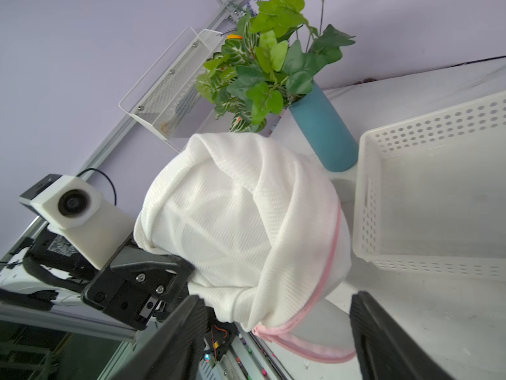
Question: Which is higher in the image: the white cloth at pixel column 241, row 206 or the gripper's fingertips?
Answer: The white cloth at pixel column 241, row 206

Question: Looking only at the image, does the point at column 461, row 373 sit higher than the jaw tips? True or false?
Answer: False

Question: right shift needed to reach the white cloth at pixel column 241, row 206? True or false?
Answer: False

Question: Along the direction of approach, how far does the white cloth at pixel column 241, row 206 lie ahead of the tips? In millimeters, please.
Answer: 59 mm

